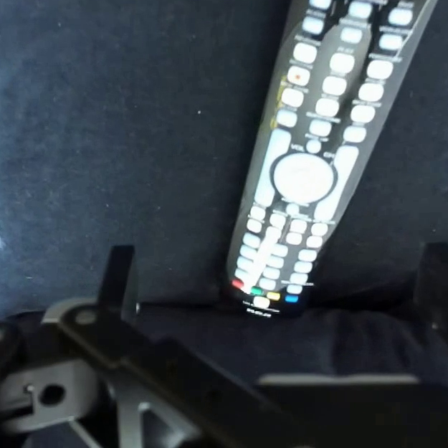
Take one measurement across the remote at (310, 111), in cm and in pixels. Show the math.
Physical span ≈ 4.8 cm
Opposite edges: (267, 95), (377, 136)
Apparent span = √((377 - 267)² + (136 - 95)²) = 117 px
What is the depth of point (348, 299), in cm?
33.7
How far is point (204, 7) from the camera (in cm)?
20.5
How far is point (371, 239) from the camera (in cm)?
29.2
